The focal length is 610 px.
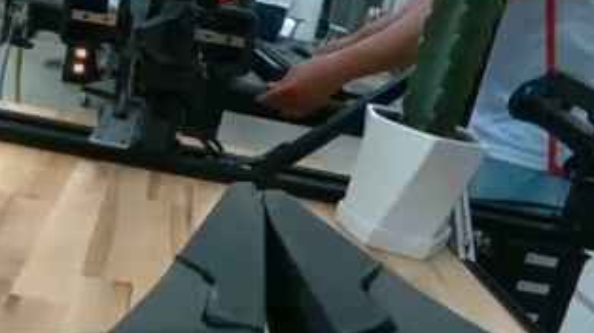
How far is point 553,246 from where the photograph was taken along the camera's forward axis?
98.1 cm

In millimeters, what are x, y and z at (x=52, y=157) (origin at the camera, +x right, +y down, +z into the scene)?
(-327, -10, 783)

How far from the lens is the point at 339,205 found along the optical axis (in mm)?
866

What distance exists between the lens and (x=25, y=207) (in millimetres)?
614

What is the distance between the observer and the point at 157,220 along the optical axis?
66.9 centimetres

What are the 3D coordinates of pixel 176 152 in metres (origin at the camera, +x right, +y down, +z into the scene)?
(-0.171, -0.020, 0.853)

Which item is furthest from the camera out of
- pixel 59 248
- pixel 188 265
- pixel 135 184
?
pixel 135 184

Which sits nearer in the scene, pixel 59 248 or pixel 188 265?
pixel 188 265

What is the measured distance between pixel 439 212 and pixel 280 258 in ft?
2.436

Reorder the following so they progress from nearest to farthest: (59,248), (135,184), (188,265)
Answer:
1. (188,265)
2. (59,248)
3. (135,184)

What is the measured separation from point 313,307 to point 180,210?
2.163 feet

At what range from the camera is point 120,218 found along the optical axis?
2.134 feet

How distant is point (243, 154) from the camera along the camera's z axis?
943 mm

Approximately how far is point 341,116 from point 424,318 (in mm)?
801

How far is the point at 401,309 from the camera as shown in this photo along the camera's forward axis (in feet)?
0.225

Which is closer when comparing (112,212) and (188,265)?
(188,265)

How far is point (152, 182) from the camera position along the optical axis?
0.788 metres

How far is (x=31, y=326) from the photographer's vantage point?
1.403ft

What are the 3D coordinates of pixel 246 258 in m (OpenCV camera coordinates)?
(-0.007, 0.011, 0.078)

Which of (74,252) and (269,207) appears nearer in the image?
(269,207)

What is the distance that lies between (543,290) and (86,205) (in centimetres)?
71.7

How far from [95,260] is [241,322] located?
0.522 m
